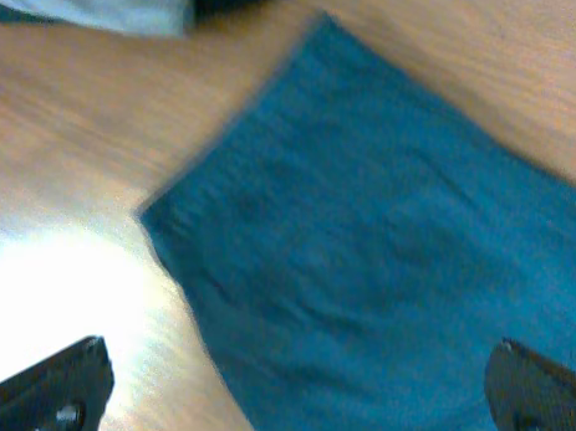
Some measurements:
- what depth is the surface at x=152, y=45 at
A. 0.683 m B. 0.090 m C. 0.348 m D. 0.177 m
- C. 0.348 m
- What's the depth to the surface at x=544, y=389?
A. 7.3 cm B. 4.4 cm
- A. 7.3 cm
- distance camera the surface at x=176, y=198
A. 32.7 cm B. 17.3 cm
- A. 32.7 cm
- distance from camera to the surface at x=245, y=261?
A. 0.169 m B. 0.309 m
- B. 0.309 m
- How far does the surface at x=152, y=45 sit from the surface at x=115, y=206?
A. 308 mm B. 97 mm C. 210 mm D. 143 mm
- D. 143 mm
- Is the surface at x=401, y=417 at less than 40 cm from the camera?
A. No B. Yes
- B. Yes
